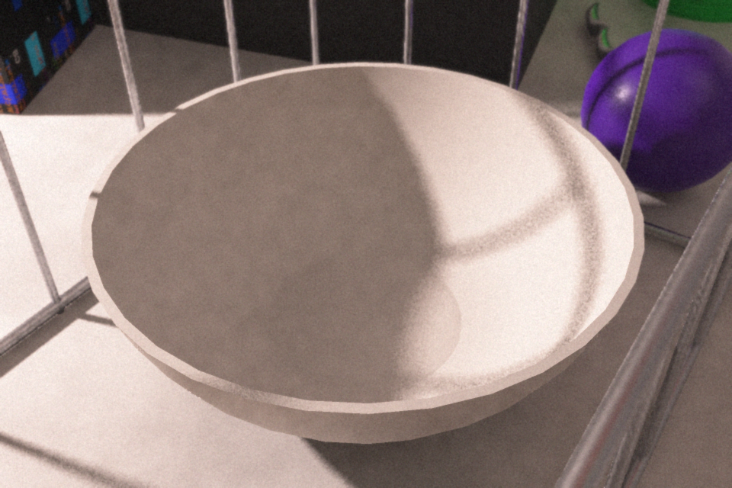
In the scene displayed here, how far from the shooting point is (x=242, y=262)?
298mm

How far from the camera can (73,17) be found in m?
0.443

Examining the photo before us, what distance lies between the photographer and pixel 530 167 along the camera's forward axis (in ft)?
0.965

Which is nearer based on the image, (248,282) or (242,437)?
(242,437)

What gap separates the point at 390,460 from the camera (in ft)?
0.801

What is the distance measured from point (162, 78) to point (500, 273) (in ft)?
0.751

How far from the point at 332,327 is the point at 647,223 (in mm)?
137

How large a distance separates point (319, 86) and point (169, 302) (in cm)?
10.6

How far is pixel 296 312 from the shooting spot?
0.942 ft

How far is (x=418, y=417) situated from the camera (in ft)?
0.623

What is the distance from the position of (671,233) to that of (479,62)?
13.8 cm

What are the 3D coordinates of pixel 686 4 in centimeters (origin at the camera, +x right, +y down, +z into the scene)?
(18.9, -14.2, 47.2)

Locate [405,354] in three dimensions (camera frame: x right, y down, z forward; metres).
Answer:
(0.013, 0.037, 0.272)

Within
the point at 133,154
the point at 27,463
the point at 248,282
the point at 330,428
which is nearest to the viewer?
the point at 330,428

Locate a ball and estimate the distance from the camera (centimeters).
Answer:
(670, 110), 30.2 centimeters

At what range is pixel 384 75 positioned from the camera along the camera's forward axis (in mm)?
312

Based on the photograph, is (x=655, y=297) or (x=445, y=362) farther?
(x=655, y=297)

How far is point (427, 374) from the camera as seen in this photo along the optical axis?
265 millimetres
